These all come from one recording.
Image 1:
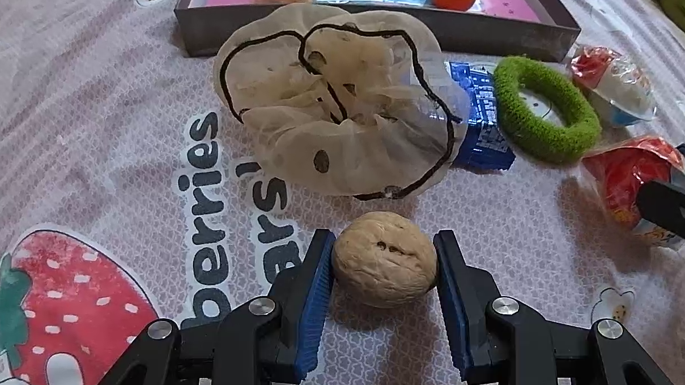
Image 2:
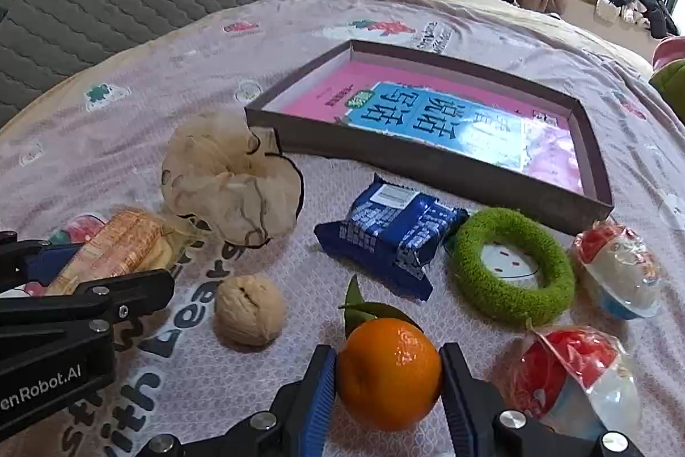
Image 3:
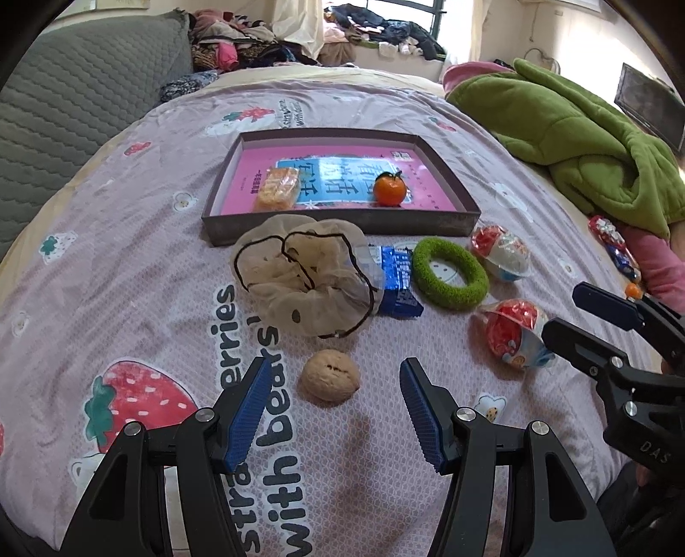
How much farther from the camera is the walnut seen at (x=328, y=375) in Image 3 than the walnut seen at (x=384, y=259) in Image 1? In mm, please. 47 millimetres.
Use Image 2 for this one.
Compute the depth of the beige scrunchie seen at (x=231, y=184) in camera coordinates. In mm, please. Roughly 166 millimetres.
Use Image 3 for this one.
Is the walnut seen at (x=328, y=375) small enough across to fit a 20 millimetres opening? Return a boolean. False
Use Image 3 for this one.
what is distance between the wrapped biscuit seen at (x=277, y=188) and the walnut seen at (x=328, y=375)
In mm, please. Roughly 201 millimetres.
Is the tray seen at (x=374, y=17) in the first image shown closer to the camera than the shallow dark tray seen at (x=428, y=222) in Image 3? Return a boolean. True
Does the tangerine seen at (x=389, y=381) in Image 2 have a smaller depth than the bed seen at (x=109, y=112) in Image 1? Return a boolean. True
